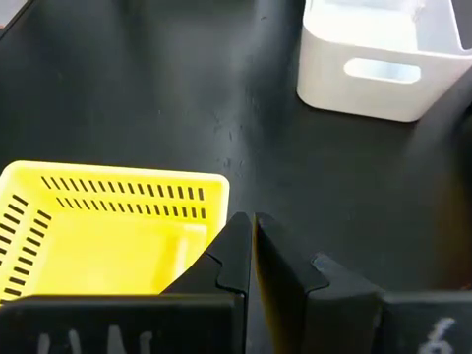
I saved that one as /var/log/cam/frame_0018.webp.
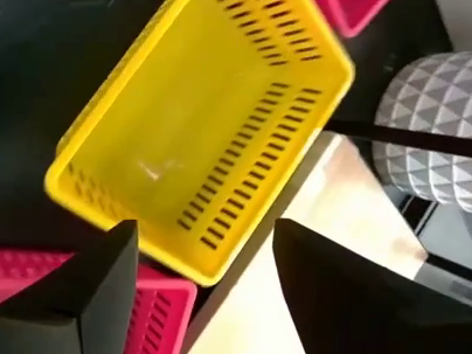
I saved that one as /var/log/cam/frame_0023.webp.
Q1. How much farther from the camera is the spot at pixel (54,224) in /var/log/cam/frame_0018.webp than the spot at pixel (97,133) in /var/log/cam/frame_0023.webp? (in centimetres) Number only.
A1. 4.1

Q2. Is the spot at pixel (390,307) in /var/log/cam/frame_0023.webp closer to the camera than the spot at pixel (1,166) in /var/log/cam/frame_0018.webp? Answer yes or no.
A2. Yes.

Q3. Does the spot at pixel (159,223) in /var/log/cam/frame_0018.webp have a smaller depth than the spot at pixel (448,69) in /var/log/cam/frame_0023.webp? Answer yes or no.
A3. Yes.

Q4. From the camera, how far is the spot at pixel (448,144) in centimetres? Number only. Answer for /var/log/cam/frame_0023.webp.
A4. 20.7

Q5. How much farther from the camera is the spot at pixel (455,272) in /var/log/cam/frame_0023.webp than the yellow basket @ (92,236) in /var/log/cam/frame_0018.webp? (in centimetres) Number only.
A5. 13.0

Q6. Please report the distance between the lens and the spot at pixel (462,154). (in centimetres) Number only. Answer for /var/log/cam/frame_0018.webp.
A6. 28.4

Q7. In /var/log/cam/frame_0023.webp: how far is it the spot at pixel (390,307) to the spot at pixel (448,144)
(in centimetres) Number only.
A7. 16.6

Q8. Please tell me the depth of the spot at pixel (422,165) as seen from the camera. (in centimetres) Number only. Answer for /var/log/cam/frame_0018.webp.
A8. 27.8

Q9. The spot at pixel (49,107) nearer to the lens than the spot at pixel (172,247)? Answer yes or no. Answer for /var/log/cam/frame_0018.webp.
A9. No.

